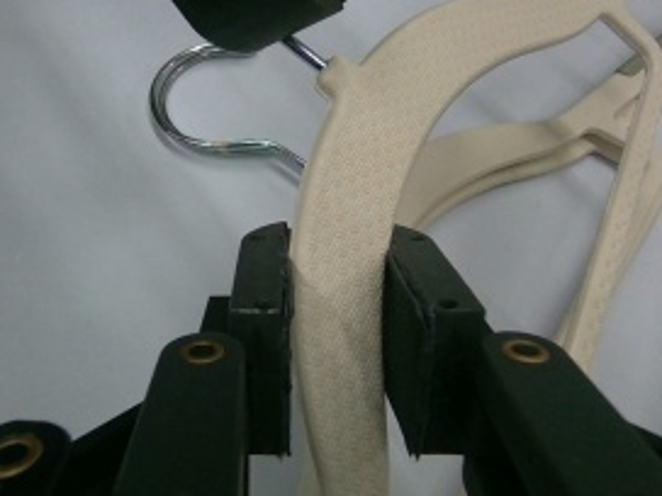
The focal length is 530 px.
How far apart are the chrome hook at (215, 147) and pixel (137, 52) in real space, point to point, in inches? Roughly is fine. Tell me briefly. The chrome hook at (215, 147) and pixel (137, 52) are 2 in apart.
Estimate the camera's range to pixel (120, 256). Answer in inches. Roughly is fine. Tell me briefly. Looking through the camera, pixel (120, 256) is about 6 in away.
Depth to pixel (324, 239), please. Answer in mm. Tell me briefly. Relative to the camera, pixel (324, 239) sits at a depth of 82 mm.
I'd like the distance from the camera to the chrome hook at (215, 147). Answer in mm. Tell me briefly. The chrome hook at (215, 147) lies at roughly 165 mm from the camera.
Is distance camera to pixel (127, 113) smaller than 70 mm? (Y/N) N
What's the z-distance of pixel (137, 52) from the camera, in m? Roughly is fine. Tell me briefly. From the lens, pixel (137, 52) is about 0.18 m away.
